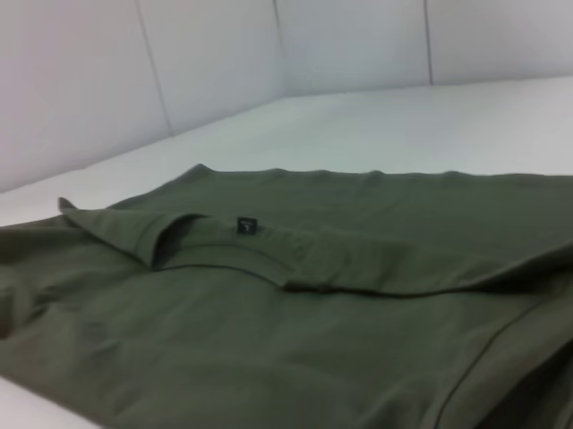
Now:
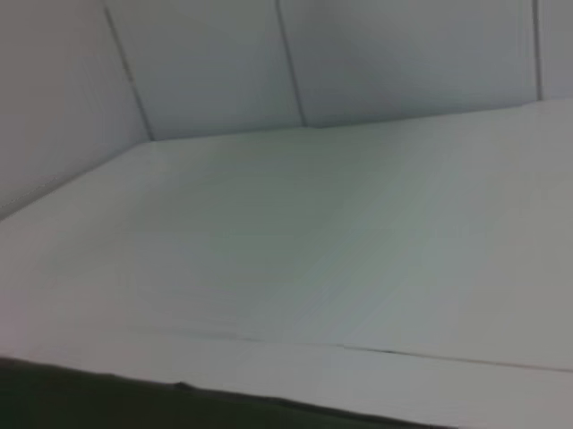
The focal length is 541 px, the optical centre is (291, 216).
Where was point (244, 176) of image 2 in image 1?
[380, 112]
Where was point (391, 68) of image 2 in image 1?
[521, 32]
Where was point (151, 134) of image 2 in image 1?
[295, 91]
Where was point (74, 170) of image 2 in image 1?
[233, 110]
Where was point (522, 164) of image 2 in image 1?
out of view
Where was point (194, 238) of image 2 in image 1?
[342, 140]
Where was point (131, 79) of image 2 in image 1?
[284, 42]
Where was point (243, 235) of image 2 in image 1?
[383, 138]
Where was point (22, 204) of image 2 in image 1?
[193, 128]
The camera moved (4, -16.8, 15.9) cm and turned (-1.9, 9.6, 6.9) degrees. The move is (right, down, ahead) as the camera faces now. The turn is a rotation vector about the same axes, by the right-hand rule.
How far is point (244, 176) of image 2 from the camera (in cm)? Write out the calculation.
Same point in image 1: (380, 112)
Lens distortion: small
Without the rotation = (380, 112) rotated by (1.9, -9.6, -6.9) degrees = (275, 90)
Disparity in y = 90 − 176 = -86 px
Pixels from centre = 90 − 216 = -126 px
Depth = (focal length × move down − pixels from centre × move ahead) ÷ disparity = (541 × (-16.8) − (-126) × 15.9) ÷ (-86) = (-9088.8 − (-2003.4)) ÷ (-86) = -7085.4 ÷ (-86) = 82.4 cm
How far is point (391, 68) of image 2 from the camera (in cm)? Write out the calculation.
Same point in image 1: (521, 32)
Lens distortion: small
Without the rotation = (521, 32) rotated by (1.9, -9.6, -6.9) degrees = (399, 2)
Disparity in y = 2 − 68 = -66 px
Pixels from centre = 2 − 216 = -214 px
Depth = (focal length × move down − pixels from centre × move ahead) ÷ disparity = (541 × (-16.8) − (-214) × 15.9) ÷ (-66) = (-9088.8 − (-3402.6)) ÷ (-66) = -5686.2 ÷ (-66) = 86.2 cm
